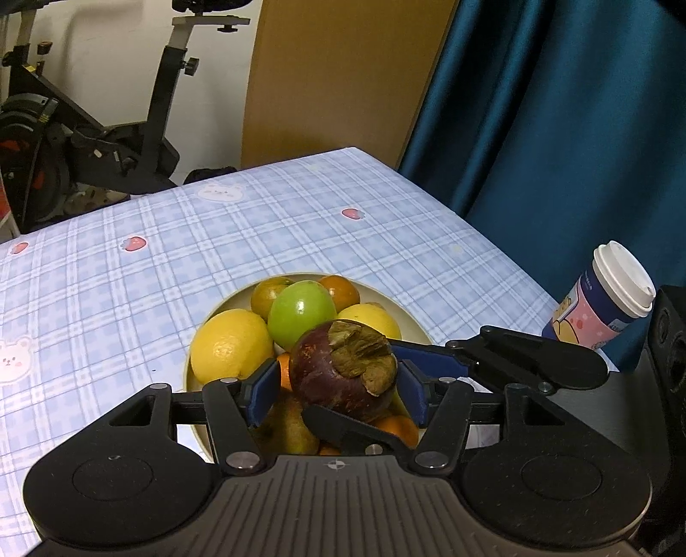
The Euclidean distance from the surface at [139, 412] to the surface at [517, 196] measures 20.2 in.
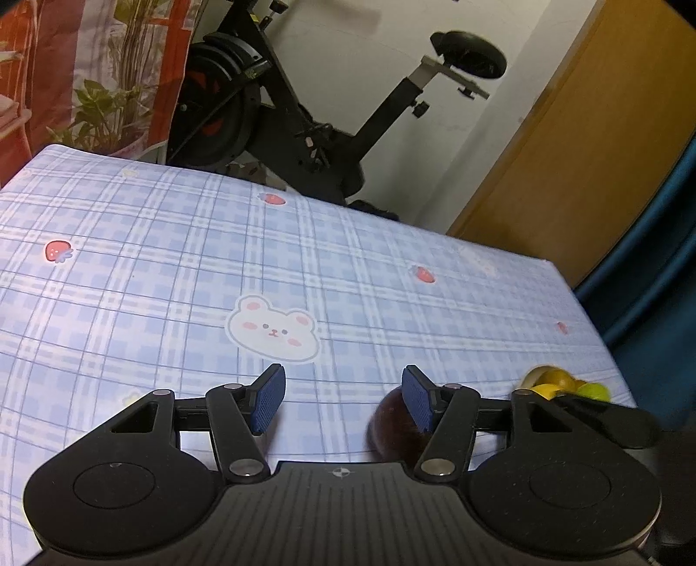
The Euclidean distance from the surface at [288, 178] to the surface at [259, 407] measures 37.6 in.
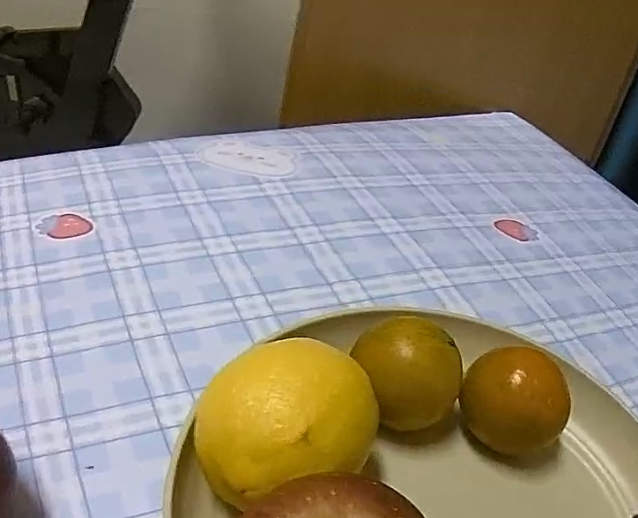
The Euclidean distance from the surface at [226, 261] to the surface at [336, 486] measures 7.5 in.
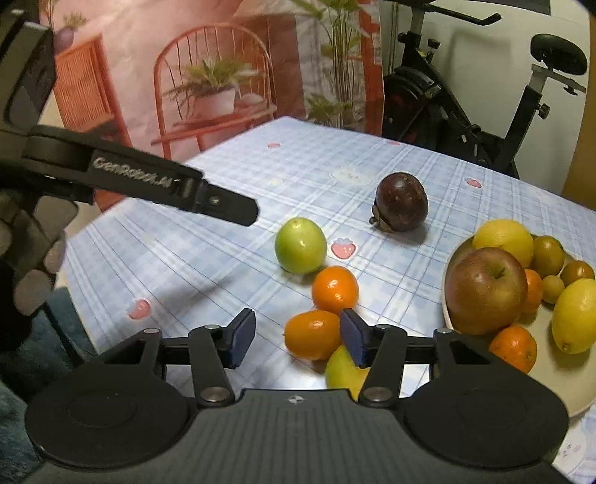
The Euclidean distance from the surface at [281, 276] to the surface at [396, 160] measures 11.4 in.
